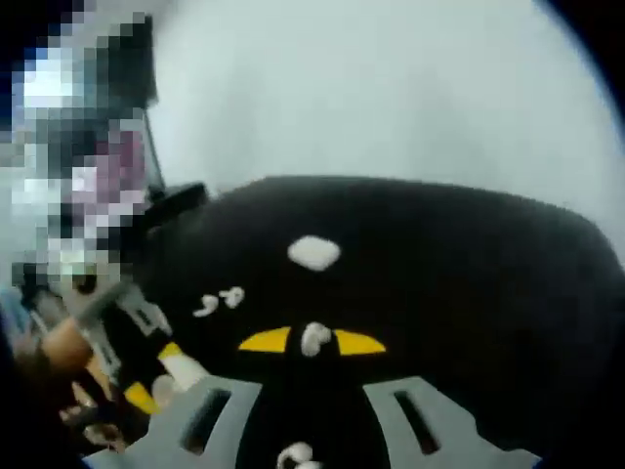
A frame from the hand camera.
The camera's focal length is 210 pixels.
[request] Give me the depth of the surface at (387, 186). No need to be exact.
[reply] roughly 47 cm
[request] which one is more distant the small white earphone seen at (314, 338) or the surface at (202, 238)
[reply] the surface at (202, 238)
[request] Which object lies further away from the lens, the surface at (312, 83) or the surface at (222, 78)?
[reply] the surface at (222, 78)
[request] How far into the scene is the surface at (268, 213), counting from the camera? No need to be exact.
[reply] roughly 43 cm
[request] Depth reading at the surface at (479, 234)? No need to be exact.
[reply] roughly 23 cm
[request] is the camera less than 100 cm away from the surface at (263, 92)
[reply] yes
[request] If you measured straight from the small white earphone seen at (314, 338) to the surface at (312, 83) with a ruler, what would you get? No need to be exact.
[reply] roughly 65 cm
